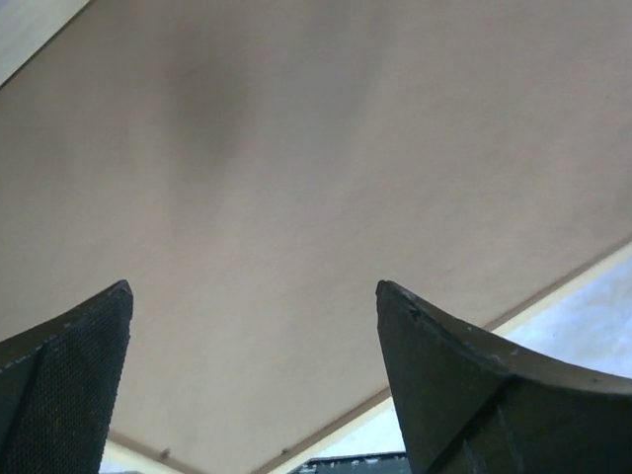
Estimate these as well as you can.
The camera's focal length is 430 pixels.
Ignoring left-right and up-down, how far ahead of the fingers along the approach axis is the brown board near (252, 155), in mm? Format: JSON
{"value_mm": 77}
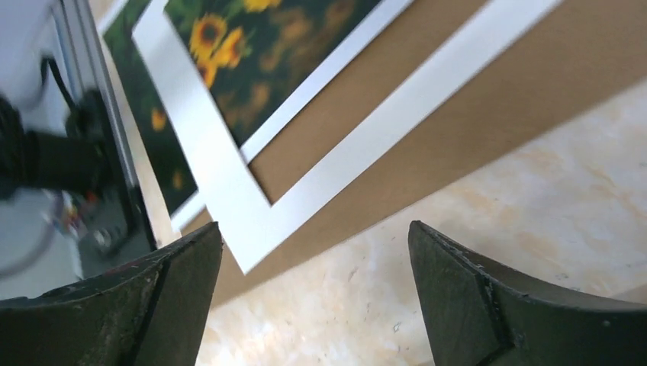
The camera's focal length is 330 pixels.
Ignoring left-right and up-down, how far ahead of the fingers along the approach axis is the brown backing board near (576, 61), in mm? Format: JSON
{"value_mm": 66}
